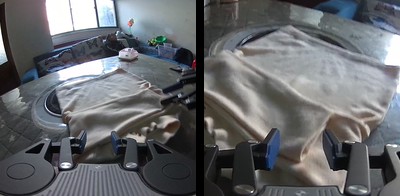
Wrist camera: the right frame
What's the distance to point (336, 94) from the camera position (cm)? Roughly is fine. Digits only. 26
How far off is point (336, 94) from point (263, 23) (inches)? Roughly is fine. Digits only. 13
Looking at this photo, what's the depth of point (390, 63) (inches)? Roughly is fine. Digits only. 15
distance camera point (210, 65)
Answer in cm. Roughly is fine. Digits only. 26
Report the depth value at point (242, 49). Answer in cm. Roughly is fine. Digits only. 34
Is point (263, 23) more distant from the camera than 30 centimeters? yep
